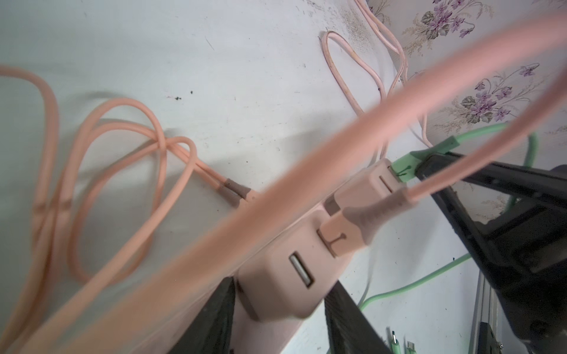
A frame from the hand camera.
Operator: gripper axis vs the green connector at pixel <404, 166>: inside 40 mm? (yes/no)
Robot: no
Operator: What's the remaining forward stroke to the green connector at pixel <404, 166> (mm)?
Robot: about 56 mm
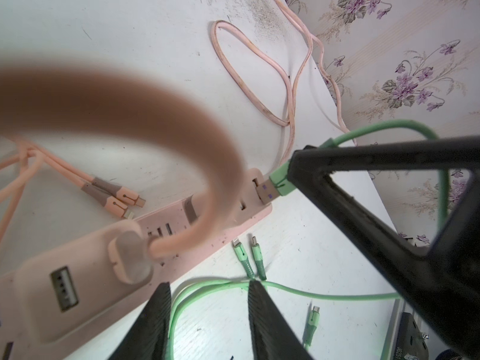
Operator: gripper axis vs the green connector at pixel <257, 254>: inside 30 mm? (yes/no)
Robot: no
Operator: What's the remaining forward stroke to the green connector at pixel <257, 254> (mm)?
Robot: about 84 mm
